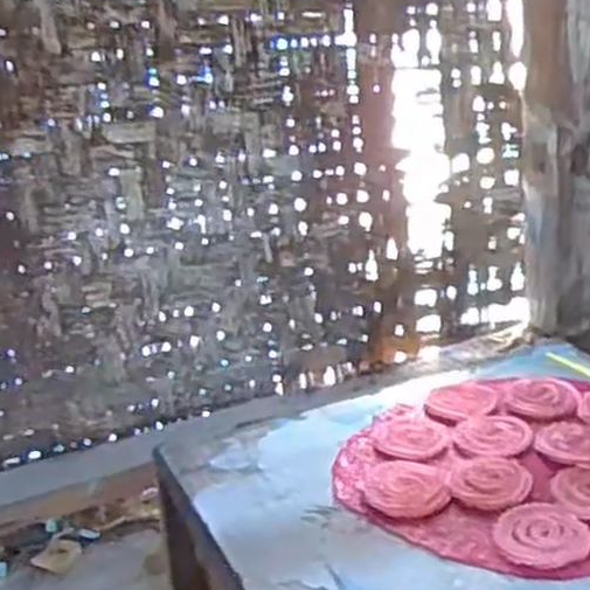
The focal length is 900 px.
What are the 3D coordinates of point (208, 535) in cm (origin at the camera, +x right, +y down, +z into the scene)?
(-7.7, 21.4, 81.3)

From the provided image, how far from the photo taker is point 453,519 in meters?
0.802

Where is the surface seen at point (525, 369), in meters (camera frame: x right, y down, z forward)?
(0.279, 0.091, 1.081)

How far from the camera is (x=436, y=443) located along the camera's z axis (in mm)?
920

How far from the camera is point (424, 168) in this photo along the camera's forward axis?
4.256 ft

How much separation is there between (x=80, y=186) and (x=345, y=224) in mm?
372

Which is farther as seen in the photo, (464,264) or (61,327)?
(464,264)

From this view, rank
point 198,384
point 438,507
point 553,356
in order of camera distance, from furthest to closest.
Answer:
1. point 198,384
2. point 553,356
3. point 438,507

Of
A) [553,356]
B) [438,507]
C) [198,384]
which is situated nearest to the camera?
[438,507]

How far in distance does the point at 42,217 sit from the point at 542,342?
2.125 ft

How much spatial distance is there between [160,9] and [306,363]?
0.513 metres

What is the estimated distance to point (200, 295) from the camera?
1.224 metres

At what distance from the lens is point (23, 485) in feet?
3.808

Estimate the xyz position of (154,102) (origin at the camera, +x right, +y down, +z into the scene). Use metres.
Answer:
(-0.176, -0.242, 1.140)

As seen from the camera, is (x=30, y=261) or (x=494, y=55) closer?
(x=30, y=261)

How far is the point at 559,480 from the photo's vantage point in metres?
0.834

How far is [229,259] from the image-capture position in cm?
123.5

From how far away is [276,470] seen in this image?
912 millimetres

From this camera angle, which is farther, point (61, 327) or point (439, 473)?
point (61, 327)

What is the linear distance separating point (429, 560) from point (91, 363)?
1.919 ft

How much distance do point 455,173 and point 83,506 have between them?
2.248ft

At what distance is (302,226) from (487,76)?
1.135 feet

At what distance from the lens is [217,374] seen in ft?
4.100
